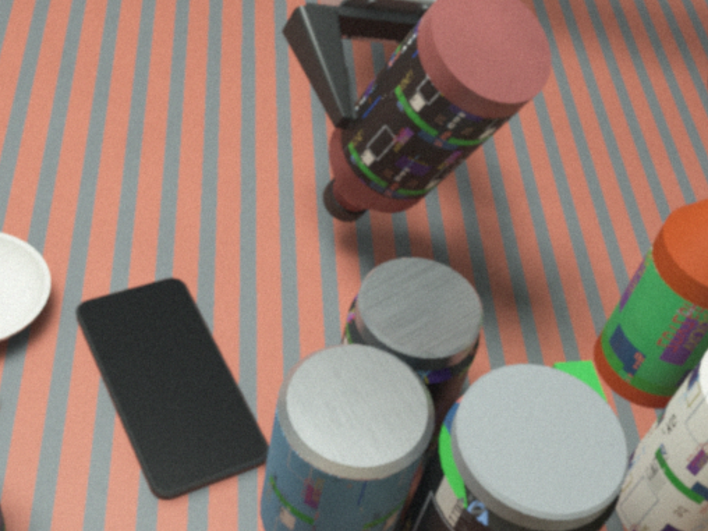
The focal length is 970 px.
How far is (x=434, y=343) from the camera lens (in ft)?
1.571

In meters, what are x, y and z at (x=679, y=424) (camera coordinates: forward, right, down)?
(0.482, 0.166, 0.081)

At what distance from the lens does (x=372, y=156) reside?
525mm

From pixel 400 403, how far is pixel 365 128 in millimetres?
155

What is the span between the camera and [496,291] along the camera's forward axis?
65.3 cm

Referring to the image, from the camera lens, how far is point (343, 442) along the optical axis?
16.98 inches

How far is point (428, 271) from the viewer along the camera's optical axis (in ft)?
1.674

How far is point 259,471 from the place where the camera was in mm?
538

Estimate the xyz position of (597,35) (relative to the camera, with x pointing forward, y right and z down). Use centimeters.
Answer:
(87.5, 21.9, -20.7)

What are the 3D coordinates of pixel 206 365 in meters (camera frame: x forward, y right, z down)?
(0.569, -0.086, 0.059)

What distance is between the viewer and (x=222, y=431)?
1.779 feet

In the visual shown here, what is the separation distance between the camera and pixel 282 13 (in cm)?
81.9

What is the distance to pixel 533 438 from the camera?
432 mm

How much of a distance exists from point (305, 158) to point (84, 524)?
0.313m
